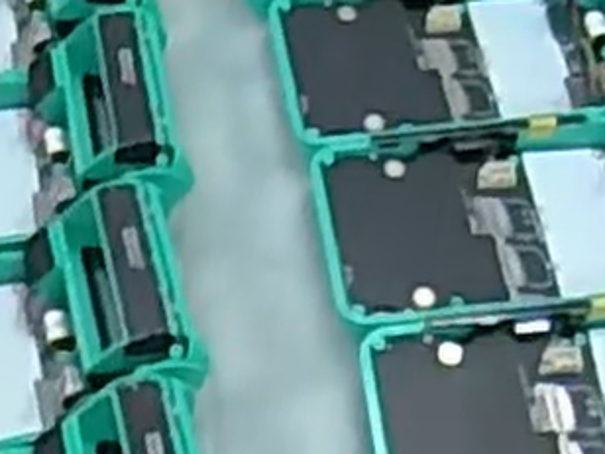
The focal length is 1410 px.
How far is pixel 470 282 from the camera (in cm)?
49.1

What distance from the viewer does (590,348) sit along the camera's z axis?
1.592 feet

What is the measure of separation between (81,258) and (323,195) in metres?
0.088

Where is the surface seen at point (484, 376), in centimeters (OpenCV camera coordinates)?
(6.1, 5.0, 47.5)

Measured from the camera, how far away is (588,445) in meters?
0.473

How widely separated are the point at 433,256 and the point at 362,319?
39 millimetres

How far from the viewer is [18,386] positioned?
507mm

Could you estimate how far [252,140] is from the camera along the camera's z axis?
0.542m

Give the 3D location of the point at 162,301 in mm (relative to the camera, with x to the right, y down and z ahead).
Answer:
(-47, 25, 466)

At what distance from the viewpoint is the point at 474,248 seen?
1.643 ft

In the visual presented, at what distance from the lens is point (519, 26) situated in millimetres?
561

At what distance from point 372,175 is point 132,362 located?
114mm

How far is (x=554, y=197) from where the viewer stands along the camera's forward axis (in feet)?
1.699

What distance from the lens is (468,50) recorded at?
0.554 m

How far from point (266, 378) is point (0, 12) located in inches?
8.37

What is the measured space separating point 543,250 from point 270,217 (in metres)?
0.100

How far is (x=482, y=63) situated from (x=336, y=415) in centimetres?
15.7

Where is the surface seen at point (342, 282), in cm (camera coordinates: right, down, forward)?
(1.4, 1.9, 48.3)
